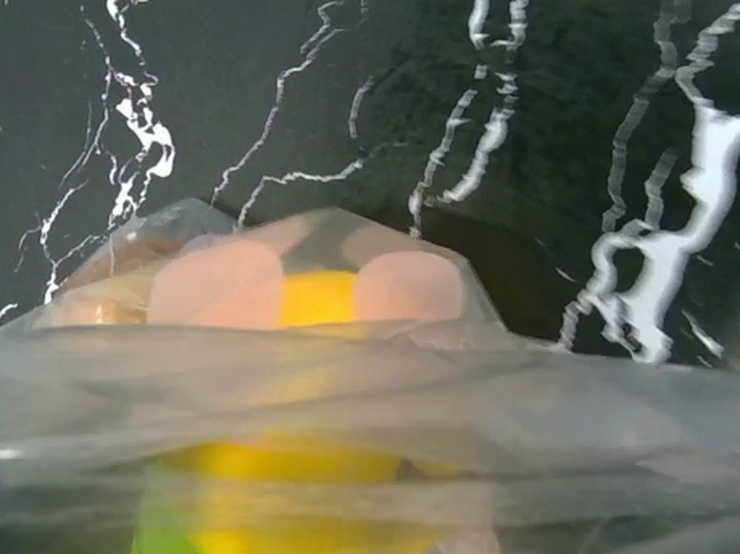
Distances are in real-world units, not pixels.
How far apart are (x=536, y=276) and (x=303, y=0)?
103mm

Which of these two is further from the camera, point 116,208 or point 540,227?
point 116,208

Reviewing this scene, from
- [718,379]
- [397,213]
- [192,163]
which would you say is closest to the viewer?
[718,379]

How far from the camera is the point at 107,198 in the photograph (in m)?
0.221

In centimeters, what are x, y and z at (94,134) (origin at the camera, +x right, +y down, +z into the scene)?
(-9.8, -5.1, 22.0)

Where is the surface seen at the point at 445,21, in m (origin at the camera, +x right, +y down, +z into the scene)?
(0.020, -0.067, 0.174)

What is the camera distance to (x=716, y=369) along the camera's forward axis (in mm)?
158

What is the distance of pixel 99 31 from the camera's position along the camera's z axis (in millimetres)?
215

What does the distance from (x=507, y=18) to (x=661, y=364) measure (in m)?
0.096

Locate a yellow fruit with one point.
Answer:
(308, 535)

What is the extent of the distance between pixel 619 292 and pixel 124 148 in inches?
6.45

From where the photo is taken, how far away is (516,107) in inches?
6.66

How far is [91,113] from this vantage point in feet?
0.721

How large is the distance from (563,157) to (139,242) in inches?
5.45

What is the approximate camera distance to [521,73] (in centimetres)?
16.8

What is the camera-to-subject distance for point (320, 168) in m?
0.190

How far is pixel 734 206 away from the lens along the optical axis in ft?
0.505

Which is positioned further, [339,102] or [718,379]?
[339,102]
